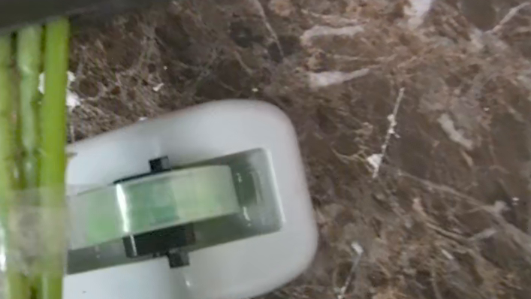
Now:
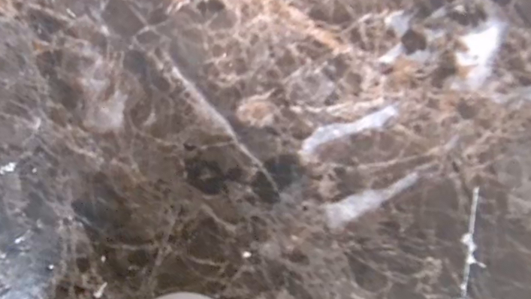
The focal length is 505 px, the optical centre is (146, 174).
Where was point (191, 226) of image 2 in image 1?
[224, 63]
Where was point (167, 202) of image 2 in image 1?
[214, 44]
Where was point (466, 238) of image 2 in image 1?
[390, 117]
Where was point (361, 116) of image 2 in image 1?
[342, 26]
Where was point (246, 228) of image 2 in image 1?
[258, 73]
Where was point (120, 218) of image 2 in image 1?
[182, 45]
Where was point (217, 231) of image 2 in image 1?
[240, 70]
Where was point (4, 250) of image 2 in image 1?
[104, 45]
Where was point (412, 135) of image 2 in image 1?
[370, 46]
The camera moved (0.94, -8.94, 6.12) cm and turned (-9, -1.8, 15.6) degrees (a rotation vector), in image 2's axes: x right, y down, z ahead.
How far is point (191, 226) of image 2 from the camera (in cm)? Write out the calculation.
Same point in image 1: (224, 63)
Lens distortion: small, but non-square pixels can throw off triangulation
Depth ≈ 12.5 cm
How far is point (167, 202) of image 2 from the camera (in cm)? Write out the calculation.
Same point in image 1: (214, 44)
Lens distortion: small, but non-square pixels can throw off triangulation
Depth ≈ 12.5 cm
